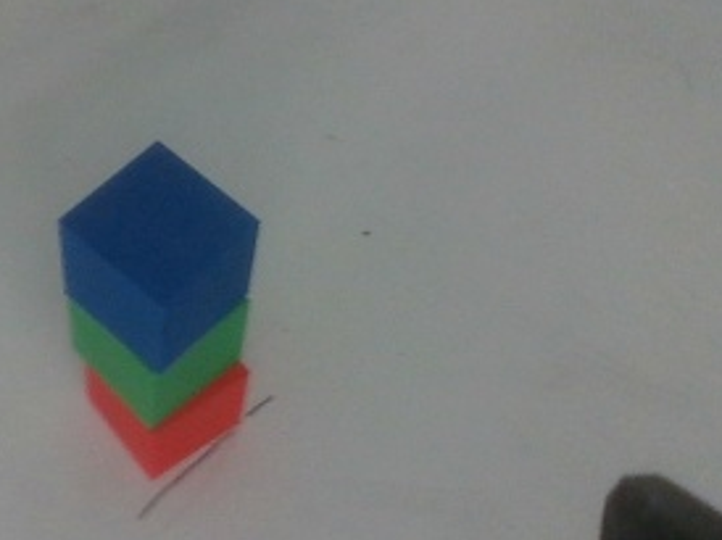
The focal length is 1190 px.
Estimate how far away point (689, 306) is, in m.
0.57
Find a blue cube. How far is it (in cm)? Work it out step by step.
Position in the image: (156, 235)
Edges: (96, 192), (221, 317)
Apparent size = √((221 − 96)² + (317 − 192)²) = 177 px
Physical size ≈ 6.2 cm
Depth = focal length × physical size / apparent size = 1190 × 6.2 / 177 = 41.7 cm
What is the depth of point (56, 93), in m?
0.63
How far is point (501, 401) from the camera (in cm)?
54.5
